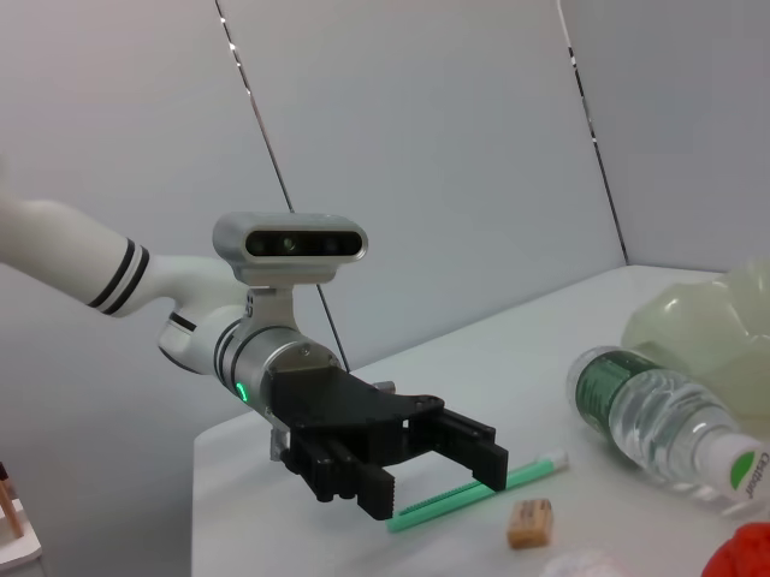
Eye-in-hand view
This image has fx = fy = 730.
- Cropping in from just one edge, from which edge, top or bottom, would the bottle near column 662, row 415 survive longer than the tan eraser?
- Bottom.
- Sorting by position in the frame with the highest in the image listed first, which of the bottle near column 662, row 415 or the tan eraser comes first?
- The bottle.
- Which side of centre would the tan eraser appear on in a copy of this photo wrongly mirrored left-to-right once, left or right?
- Left.
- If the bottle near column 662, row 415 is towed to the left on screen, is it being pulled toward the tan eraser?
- Yes.
